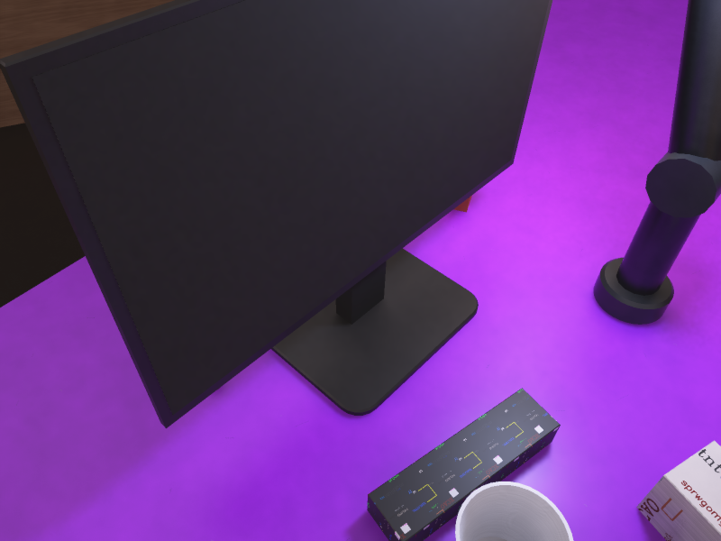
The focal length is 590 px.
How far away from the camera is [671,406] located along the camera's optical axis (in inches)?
24.29

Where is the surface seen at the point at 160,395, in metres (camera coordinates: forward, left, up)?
(0.466, 0.157, -0.098)

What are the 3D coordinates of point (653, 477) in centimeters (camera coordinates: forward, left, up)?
(56.3, -27.9, -19.7)

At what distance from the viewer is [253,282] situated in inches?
18.86

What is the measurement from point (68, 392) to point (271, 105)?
16.14 inches

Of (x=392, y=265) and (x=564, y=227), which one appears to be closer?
(x=392, y=265)

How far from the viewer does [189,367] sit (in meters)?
0.474

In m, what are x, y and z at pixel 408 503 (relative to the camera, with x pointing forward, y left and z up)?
(0.507, -0.041, -0.200)

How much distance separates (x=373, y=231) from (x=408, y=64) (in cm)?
16.4

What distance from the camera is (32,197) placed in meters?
2.303

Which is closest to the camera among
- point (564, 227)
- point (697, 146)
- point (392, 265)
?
point (697, 146)

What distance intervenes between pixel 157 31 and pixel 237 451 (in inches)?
15.86

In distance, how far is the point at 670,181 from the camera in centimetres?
56.6

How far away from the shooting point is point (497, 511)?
496 mm

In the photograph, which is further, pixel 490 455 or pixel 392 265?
pixel 392 265

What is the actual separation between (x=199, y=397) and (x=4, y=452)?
0.742ft

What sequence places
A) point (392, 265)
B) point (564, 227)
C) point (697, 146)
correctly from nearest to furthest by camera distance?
point (697, 146)
point (392, 265)
point (564, 227)

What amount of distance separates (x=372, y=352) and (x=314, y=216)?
0.687 feet

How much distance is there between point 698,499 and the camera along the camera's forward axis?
0.481m

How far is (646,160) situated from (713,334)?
342 mm

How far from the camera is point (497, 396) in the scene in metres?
0.623

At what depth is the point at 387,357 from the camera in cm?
64.3

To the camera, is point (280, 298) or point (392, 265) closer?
point (280, 298)
